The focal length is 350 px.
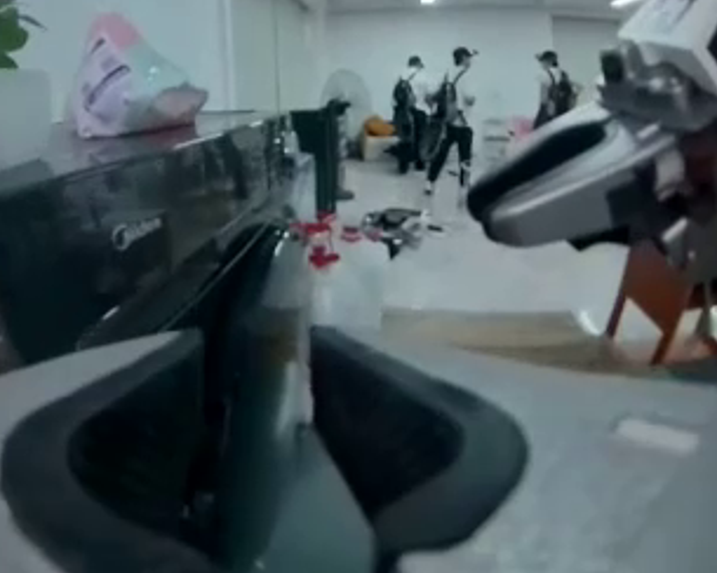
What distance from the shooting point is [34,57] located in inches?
20.98

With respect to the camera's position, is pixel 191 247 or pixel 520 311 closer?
pixel 191 247

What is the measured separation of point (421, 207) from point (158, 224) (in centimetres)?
339.0

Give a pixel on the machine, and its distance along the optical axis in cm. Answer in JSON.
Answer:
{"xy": [71, 245], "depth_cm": 15.3}

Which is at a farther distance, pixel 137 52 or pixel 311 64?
pixel 311 64

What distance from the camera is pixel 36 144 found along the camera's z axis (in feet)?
0.519

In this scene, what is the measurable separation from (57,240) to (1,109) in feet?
0.315

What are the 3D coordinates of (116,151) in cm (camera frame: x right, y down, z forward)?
(-16.9, -8.8, 19.9)

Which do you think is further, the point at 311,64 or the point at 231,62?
the point at 311,64

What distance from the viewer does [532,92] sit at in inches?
187.80

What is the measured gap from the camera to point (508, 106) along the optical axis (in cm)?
486.9

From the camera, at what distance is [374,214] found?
9.716 ft

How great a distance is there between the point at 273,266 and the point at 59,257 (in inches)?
11.80

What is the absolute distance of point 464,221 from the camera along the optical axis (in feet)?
10.396

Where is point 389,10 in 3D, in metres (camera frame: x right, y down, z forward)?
(0.699, -3.840, 4.213)

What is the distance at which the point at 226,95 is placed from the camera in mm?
1701

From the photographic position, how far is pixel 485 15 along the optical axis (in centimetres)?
428.5

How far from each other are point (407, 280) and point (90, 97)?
81.64 inches
